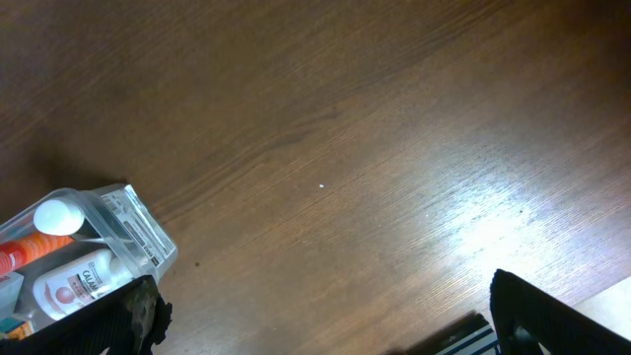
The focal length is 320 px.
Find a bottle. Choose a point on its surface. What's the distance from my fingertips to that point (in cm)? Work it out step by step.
Where the fingertips would meet: pixel (311, 294), depth: about 9.5 cm
Bottle: pixel (23, 250), depth: about 30.2 cm
Forward = object depth - fingertip depth = 30.2 - 9.5 = 20.7 cm
Right of the fingertips: about -27.6 cm
Down from the fingertips: about 3.6 cm
Straight-line distance = sqrt(forward^2 + right^2 + down^2) = sqrt(20.7^2 + (-27.6)^2 + 3.6^2) = 34.7 cm
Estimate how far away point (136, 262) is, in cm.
29.9
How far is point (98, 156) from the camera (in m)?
0.37
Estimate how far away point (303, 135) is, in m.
0.37
